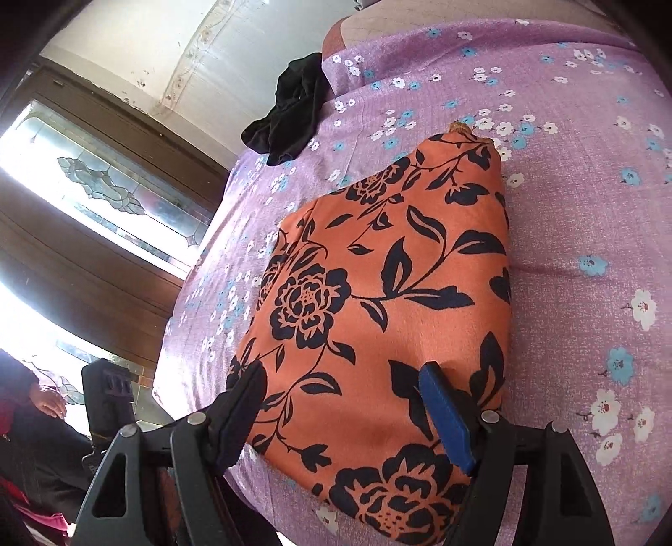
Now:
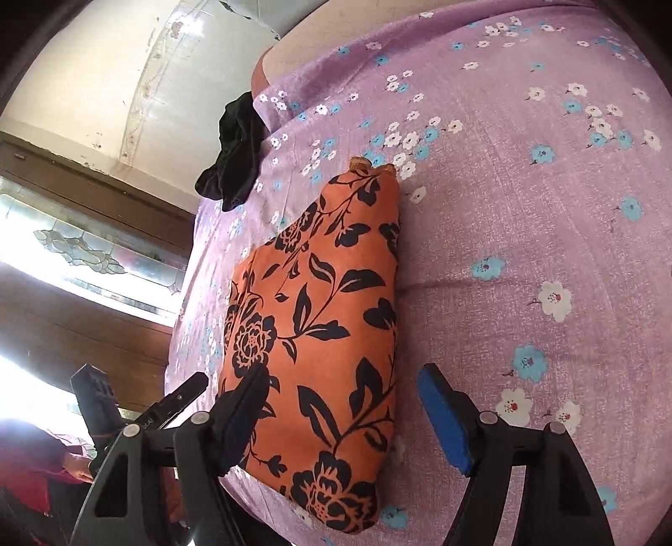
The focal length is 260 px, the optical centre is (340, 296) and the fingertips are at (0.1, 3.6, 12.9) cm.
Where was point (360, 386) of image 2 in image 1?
[483, 366]
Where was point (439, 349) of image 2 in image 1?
[539, 339]
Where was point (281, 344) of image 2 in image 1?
[358, 305]
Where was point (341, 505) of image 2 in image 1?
[430, 512]
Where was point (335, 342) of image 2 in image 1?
[452, 311]
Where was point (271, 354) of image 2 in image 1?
[338, 316]
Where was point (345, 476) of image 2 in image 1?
[443, 476]
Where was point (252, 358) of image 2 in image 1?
[304, 318]
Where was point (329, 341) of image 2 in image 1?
[443, 310]
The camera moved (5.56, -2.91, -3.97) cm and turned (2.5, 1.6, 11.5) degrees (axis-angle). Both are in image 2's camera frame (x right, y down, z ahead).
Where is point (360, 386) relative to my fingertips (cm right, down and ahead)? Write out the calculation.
Same point in image 1: (483, 366)
Lens distortion: too large to triangulate
Depth ≈ 14.3 cm
Right of the camera ≈ 1.1 cm
Down from the camera ≈ 5.2 cm
From the fingertips = (right, down, depth) − fingertips = (1.1, 5.2, 14.3) − (0.1, 3.6, 12.9) = (1.0, 1.6, 1.4) cm
Between the fingers? no
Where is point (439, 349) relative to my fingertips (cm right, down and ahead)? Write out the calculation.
Same point in image 1: (539, 339)
Lens distortion: too large to triangulate
Depth ≈ 16.6 cm
Right of the camera ≈ 6.8 cm
Down from the camera ≈ 3.7 cm
From the fingertips = (right, down, depth) − fingertips = (6.8, 3.7, 16.6) − (0.1, 3.6, 12.9) = (6.7, 0.1, 3.7) cm
Between the fingers? no
